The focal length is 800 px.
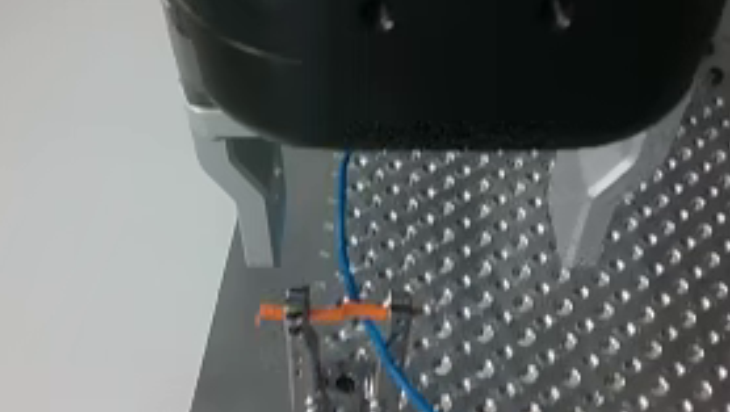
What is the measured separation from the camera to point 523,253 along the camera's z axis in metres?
0.420

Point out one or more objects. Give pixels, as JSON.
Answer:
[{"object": "orange band", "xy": [324, 313]}]

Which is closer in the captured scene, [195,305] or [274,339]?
[274,339]

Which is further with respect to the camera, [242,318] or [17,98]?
[17,98]

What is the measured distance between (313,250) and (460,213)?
8.4 cm

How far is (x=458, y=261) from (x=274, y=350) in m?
0.107

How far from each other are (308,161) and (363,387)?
242 mm

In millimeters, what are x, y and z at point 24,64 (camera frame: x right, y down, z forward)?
(-236, -98, 555)

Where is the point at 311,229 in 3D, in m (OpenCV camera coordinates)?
(-0.029, 0.013, 0.425)

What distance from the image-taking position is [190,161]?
1.624ft

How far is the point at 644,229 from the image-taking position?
0.434 metres

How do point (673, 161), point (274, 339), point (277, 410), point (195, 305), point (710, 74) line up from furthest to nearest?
point (710, 74)
point (673, 161)
point (195, 305)
point (274, 339)
point (277, 410)

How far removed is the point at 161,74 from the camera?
55.5cm

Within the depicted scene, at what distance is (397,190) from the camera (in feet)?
1.468

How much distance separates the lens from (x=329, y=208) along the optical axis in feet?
1.428

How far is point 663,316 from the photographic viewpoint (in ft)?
1.305

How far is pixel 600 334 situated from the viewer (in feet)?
1.276

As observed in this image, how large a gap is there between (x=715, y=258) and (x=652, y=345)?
0.235ft
